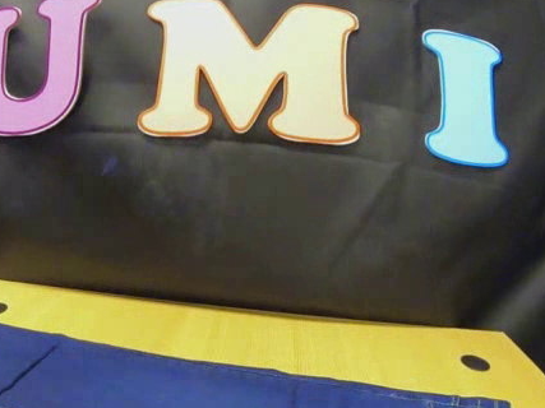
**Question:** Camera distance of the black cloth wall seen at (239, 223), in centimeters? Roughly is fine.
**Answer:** 62cm

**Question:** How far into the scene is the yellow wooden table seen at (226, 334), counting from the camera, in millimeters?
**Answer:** 560mm

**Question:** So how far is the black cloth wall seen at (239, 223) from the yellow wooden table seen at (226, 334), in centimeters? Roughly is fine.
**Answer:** 19cm

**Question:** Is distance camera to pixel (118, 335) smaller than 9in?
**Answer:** No

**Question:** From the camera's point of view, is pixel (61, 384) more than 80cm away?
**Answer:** No

